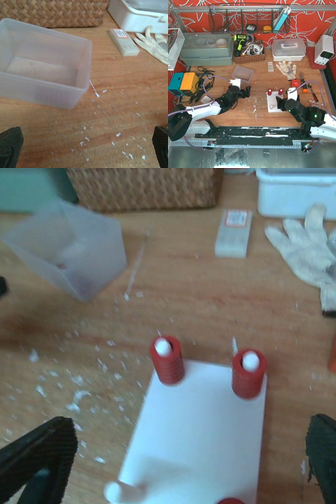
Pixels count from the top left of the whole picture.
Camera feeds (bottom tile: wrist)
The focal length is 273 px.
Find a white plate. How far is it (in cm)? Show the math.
Pixel: (201, 427)
Edge pixels: (135, 429), (261, 440)
Apparent size = √((261 − 135)² + (440 − 429)²) = 126 px
True size ≈ 12.0 cm
Depth = focal length × true size ÷ apparent size = 273 × 12.0 ÷ 126 = 26.0 cm
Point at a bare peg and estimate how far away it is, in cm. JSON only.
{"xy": [117, 491], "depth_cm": 18.3}
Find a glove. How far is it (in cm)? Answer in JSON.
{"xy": [331, 258], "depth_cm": 38.6}
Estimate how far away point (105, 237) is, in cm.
36.4
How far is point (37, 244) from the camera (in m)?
0.422
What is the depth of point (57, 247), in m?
0.453
